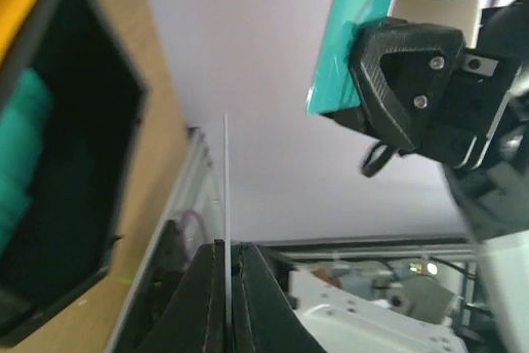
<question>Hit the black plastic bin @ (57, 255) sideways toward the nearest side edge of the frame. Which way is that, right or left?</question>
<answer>Left</answer>
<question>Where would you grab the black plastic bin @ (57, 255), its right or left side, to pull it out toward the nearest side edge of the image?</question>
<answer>Left</answer>
